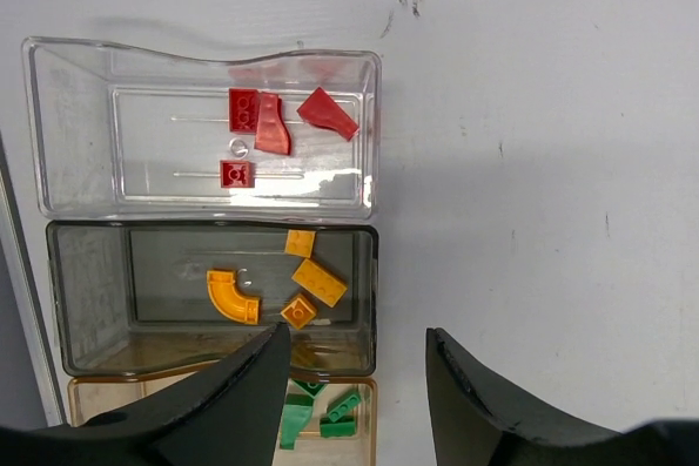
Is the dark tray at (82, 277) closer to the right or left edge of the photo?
Left
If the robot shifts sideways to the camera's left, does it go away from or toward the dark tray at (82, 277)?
Toward
